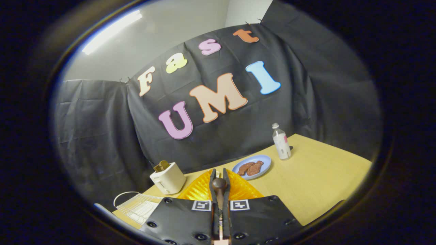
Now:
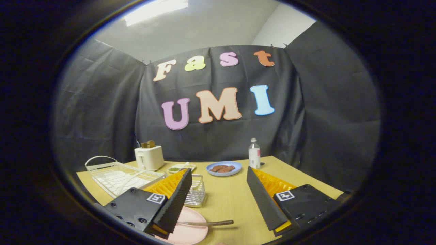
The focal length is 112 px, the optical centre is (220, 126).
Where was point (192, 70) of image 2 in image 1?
[176, 70]
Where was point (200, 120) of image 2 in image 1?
[205, 120]
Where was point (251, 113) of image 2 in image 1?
[257, 95]
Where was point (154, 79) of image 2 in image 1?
[140, 93]
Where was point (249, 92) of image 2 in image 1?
[246, 72]
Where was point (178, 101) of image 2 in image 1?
[174, 108]
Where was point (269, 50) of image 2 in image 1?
[246, 27]
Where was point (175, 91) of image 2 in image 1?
[166, 99]
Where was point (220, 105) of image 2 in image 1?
[220, 96]
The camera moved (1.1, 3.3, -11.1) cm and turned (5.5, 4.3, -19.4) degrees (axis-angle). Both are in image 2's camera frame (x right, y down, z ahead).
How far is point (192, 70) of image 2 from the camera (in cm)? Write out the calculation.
Same point in image 1: (176, 70)
Lens distortion: too large to triangulate
Estimated depth ~ 98.5 cm
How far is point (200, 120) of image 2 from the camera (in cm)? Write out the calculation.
Same point in image 1: (205, 120)
Lens distortion: small
Without the rotation = (205, 120) rotated by (-5.5, -4.3, 19.4) degrees = (198, 124)
Parallax in y = 124 - 120 = 4 px, too small to triangulate
Estimated depth ~ 93.4 cm
